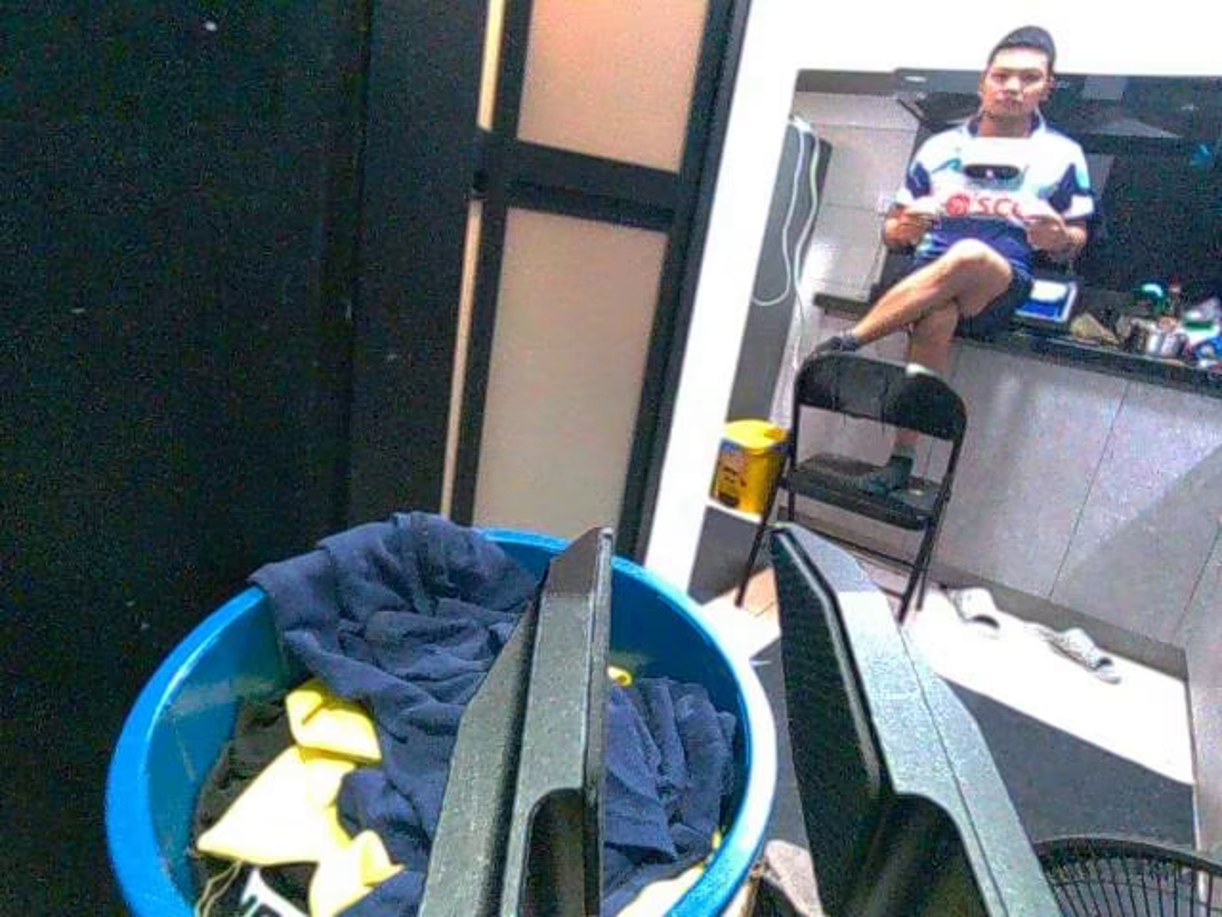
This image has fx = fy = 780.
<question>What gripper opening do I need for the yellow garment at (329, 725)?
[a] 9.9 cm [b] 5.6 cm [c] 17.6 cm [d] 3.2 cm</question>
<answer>[d]</answer>
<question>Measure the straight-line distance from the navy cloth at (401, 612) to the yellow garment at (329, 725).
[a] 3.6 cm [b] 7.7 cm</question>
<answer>[b]</answer>
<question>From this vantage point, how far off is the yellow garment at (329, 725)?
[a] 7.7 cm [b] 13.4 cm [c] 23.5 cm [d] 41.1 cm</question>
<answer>[d]</answer>
